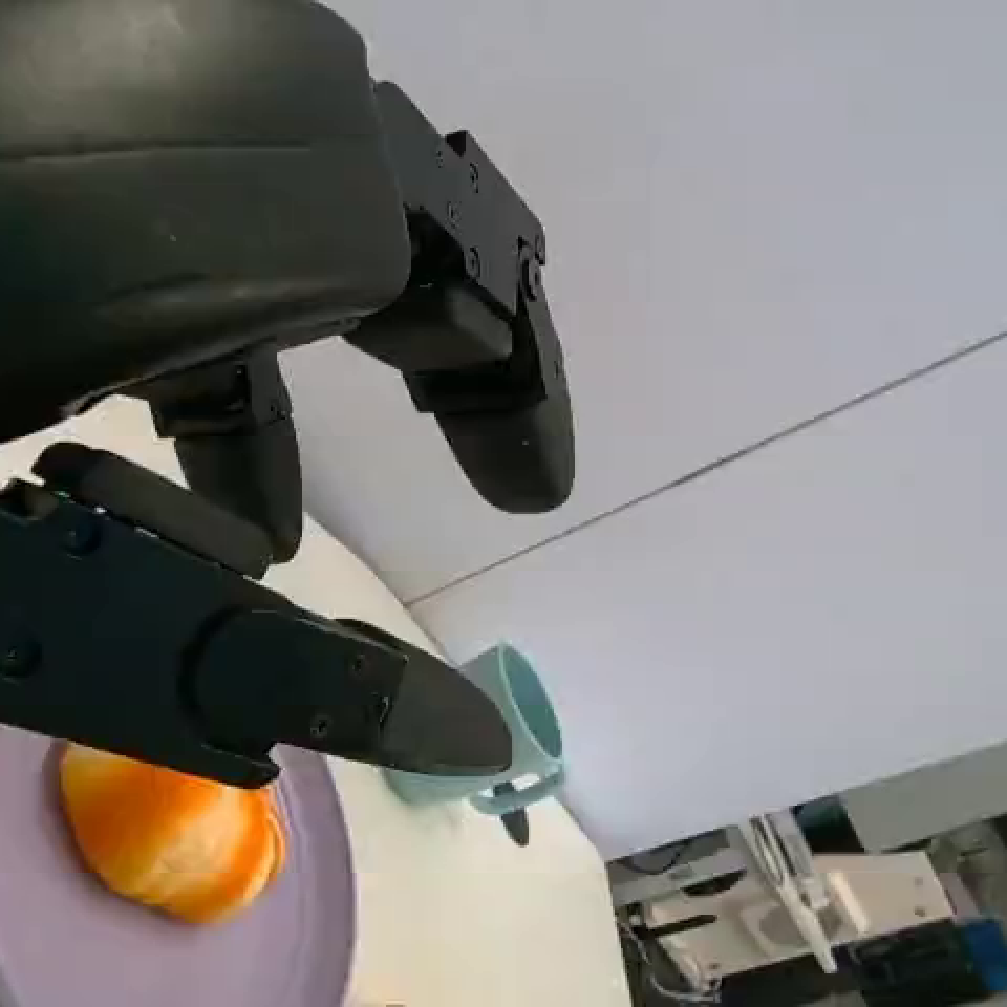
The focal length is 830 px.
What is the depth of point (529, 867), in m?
0.642
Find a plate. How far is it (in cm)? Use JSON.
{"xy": [13, 922], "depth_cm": 24.5}
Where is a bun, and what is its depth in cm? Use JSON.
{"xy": [168, 827], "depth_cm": 27.6}
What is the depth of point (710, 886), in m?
2.111
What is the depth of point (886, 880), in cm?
293.7
